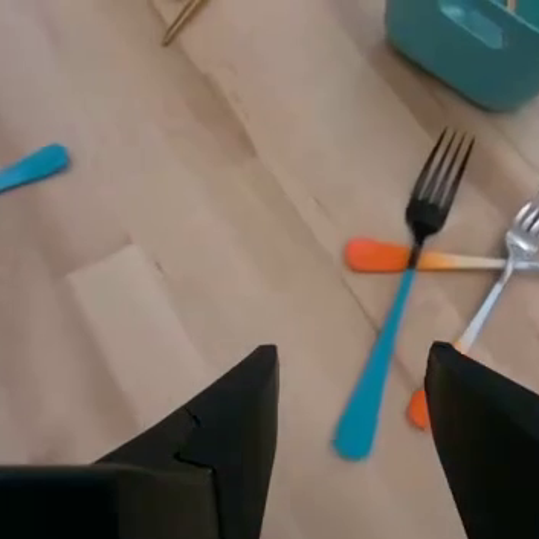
Horizontal side of the blue utensil handle @ (x=48, y=161) where the fingertips appear: right
With the dark fork @ (x=438, y=182) as the reference, the blue utensil handle @ (x=48, y=161) lies to the left in the picture.
